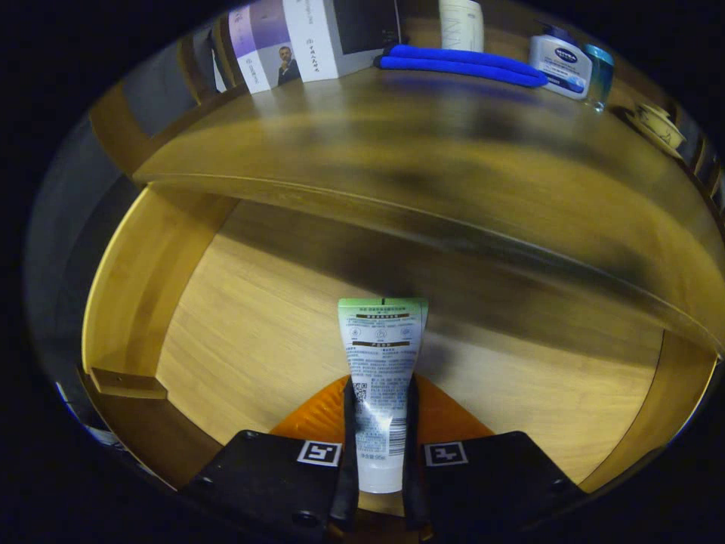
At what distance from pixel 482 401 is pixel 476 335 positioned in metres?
0.055

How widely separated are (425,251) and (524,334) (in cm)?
10.7

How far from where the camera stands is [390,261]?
0.191m

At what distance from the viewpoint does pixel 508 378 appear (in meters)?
0.136

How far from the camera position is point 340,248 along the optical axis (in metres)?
0.203

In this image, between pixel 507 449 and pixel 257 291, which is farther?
pixel 257 291

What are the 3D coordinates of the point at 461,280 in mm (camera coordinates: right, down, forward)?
(73, 7, 174)

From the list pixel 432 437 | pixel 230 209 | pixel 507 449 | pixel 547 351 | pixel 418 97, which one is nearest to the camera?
pixel 507 449

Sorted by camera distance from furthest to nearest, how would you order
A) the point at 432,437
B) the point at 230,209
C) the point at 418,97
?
the point at 230,209 > the point at 418,97 > the point at 432,437

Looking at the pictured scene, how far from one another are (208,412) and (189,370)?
49mm

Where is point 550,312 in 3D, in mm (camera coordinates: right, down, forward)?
(144, 34, 148)

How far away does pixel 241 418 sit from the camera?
15.1cm

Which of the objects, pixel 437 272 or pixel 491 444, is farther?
pixel 437 272

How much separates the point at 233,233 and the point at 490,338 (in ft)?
0.859

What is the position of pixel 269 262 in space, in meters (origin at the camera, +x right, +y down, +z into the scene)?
(-0.083, -0.010, 0.210)

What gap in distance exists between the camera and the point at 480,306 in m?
0.163

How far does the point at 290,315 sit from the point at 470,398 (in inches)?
5.92

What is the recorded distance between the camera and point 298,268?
20.1 centimetres

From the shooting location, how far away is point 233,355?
17.8cm

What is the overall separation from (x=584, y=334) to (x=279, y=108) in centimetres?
28.2

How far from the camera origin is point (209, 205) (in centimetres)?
20.2

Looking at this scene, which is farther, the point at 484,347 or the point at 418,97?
the point at 484,347

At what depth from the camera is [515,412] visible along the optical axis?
12.2 cm
